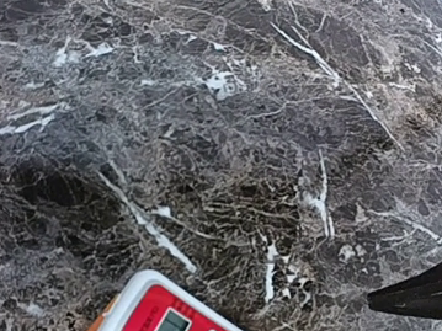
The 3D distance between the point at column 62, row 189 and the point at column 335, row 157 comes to 21 cm.
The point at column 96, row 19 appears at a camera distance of 29 cm.
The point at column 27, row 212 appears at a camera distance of 23 cm.
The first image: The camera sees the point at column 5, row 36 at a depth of 26 cm.
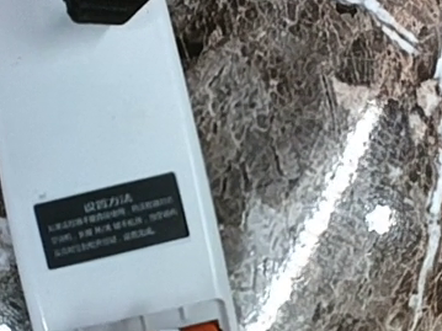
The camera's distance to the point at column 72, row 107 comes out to 10 cm.
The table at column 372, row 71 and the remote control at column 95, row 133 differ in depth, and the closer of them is the remote control.
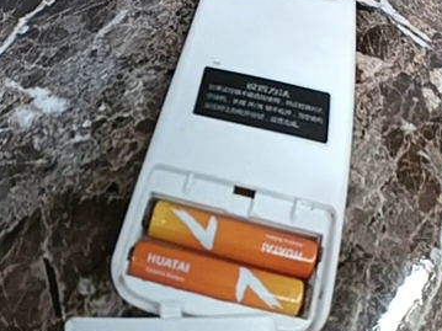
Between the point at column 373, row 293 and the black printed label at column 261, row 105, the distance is 6 cm.
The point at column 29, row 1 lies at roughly 15 cm from the camera.
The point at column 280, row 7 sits 13 cm from the camera.
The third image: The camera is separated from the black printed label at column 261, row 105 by 12 cm.
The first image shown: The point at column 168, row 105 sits 29 cm from the camera.
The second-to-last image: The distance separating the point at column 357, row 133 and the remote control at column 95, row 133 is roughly 9 cm.
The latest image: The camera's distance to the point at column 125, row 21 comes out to 15 cm.
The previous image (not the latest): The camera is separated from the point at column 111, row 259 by 10 cm.
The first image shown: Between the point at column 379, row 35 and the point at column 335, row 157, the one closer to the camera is the point at column 335, row 157.
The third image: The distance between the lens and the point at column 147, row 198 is 10 cm.
